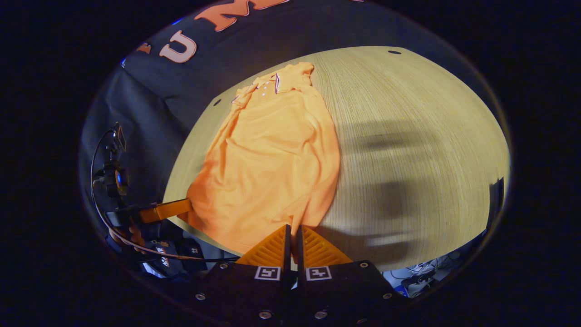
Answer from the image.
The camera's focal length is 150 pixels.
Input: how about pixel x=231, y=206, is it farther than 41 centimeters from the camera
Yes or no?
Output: No.
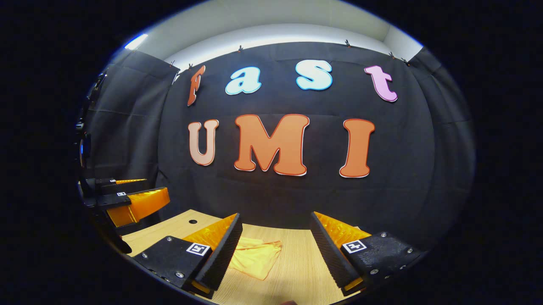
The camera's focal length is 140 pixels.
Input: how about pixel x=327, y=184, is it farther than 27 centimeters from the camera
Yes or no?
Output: Yes.
